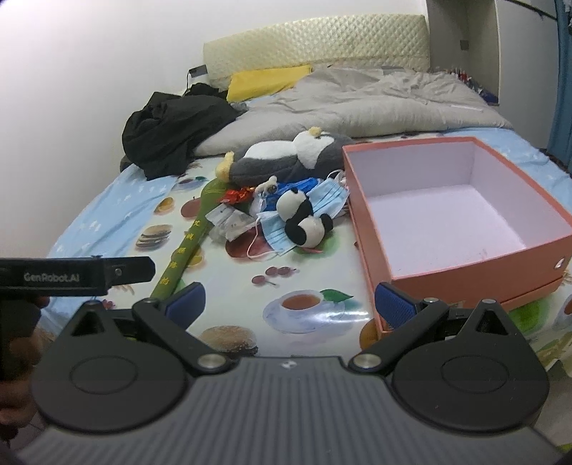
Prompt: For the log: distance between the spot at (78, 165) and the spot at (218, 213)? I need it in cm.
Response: 127.0 cm

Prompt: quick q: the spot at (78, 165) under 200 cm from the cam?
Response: yes

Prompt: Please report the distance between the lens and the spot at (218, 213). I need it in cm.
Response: 50.6 cm

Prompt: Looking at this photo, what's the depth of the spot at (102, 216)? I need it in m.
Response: 0.723 m

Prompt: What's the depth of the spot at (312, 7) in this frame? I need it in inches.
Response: 61.9 in

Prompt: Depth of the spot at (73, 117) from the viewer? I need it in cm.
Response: 105.1 cm

